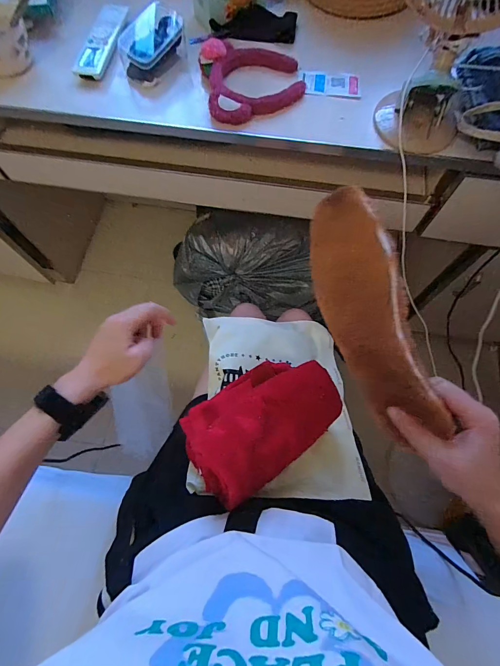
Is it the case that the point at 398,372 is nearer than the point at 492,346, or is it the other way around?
the point at 398,372

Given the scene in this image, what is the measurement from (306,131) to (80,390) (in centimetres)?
53.2

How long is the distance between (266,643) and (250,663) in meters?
0.018

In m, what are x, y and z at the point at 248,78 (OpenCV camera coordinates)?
(-0.003, -0.440, 0.574)

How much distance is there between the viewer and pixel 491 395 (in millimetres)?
1179

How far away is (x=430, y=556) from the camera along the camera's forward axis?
1.634 feet

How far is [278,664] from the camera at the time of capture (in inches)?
7.88

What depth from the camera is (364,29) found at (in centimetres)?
60.5

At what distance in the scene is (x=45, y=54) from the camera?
602 millimetres

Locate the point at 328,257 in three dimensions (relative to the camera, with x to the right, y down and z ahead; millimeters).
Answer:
(79, -76, 335)

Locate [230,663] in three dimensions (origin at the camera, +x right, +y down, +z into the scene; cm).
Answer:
(-1.1, 19.7, 19.8)

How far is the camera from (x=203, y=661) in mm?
198

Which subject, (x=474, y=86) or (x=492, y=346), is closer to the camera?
(x=474, y=86)

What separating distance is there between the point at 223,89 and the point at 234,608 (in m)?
0.662

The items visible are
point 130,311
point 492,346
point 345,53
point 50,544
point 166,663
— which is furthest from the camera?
point 492,346

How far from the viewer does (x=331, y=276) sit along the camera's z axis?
335mm

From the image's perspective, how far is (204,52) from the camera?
54.9 cm

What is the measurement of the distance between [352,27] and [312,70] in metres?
0.117

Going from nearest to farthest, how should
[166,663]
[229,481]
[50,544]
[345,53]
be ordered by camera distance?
[166,663] → [229,481] → [50,544] → [345,53]

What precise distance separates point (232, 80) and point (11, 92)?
0.390 metres

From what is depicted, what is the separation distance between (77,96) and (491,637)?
40.62 inches

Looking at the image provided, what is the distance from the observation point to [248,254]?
1002mm

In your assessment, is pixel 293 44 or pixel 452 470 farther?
pixel 293 44
